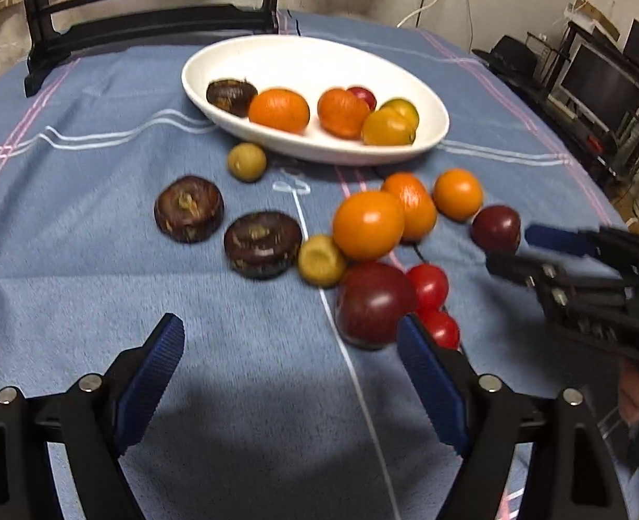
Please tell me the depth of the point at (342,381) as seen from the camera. 14.4 cm
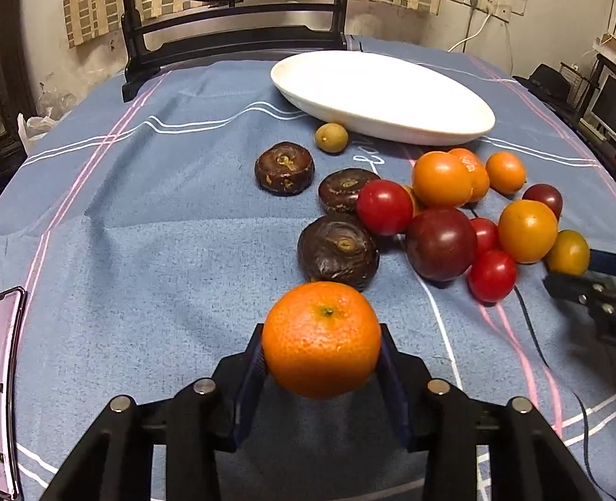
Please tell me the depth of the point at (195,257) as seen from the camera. 16.2 cm
